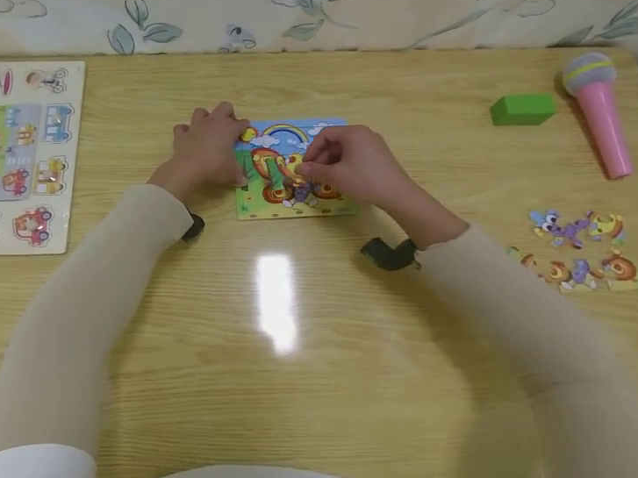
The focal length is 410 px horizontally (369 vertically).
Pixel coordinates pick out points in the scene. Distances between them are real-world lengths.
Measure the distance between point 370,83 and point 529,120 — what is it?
204 mm

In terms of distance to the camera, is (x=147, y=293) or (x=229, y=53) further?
(x=229, y=53)

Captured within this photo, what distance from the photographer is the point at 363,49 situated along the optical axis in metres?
0.60

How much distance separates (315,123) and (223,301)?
0.920 ft

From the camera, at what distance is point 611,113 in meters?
0.60

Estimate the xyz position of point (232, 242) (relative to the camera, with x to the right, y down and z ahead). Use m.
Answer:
(-0.103, 0.005, 0.483)

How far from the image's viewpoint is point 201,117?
46.9 cm

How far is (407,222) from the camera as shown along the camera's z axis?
40.8cm

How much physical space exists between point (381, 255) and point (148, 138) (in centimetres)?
33.3

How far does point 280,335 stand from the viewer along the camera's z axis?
6.822ft

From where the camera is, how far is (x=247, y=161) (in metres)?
0.52

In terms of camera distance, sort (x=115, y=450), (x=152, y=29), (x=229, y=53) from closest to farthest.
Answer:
(x=115, y=450), (x=152, y=29), (x=229, y=53)

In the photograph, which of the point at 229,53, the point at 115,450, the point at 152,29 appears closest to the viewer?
the point at 115,450

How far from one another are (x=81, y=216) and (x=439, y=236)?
0.39m

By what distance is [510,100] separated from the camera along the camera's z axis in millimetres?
574

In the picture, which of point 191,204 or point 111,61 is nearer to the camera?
point 191,204

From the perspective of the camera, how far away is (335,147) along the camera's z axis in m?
0.45

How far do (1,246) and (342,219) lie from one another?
1.332 feet

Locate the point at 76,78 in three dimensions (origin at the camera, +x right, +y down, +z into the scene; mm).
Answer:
(-319, -238, 497)

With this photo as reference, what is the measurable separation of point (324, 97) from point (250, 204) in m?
0.20

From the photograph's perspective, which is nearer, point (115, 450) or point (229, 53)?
point (115, 450)

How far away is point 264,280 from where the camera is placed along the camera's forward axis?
7.348 ft

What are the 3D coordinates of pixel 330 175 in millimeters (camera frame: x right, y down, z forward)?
(11, -71, 428)
